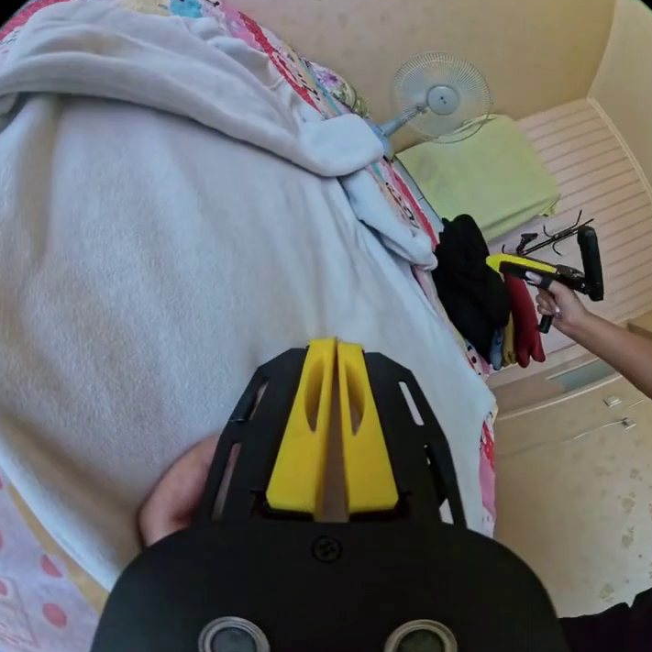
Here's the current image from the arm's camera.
Report the depth value at pixel [297, 404]. (in centimeters) A rough figure will do.
9
From the viewpoint of this shot, is pixel [460, 263] under 40 centimeters away?
No.
Distance from pixel [297, 404] to pixel [460, 263]? (in centimeters) A rough figure will do.
70
As seen in the photo, which lies farther from the camera: pixel [347, 567] or pixel [267, 443]?
pixel [267, 443]
I'd like to know the distance between pixel [558, 240] and pixel [470, 178]. (in centimeters) A rough figure will do.
101
